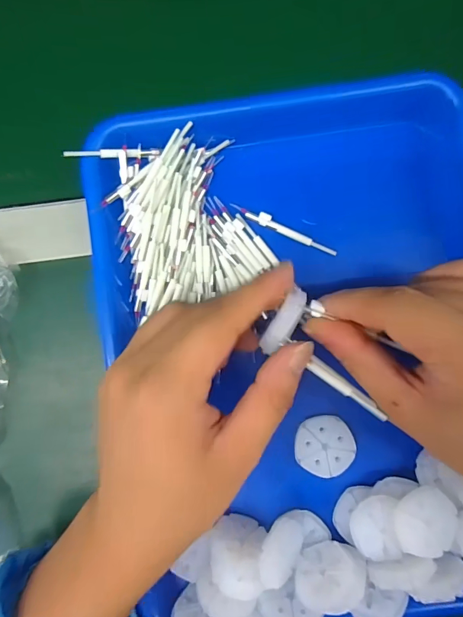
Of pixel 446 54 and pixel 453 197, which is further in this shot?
pixel 446 54

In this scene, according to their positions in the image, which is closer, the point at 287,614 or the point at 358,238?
the point at 287,614

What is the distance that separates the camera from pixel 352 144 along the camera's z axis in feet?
0.91

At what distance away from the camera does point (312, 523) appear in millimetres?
260

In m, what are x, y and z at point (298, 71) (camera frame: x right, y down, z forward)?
(0.125, -0.440, 0.741)

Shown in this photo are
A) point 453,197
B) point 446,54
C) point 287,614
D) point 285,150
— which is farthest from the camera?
point 446,54

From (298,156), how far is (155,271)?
0.13 m

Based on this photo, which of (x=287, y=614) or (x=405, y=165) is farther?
(x=405, y=165)

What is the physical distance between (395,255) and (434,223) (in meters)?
0.03

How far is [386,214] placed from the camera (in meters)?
0.27

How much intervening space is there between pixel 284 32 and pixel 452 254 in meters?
0.65

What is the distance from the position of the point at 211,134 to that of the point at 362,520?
0.26 meters

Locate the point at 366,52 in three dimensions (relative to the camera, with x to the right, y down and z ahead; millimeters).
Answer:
(239, -453, 706)

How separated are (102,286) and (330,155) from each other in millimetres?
180

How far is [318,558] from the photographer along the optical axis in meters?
0.24

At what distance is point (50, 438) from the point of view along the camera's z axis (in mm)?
288

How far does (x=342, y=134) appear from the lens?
0.910ft

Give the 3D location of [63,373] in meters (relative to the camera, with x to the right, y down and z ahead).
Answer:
(-0.123, 0.048, 0.290)

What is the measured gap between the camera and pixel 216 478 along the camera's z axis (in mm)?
183

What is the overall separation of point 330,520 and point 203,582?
0.09 metres

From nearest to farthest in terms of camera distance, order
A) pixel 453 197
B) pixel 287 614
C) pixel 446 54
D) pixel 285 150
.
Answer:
pixel 287 614 < pixel 453 197 < pixel 285 150 < pixel 446 54

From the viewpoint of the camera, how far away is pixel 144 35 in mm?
670

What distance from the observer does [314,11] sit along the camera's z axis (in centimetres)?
69.4
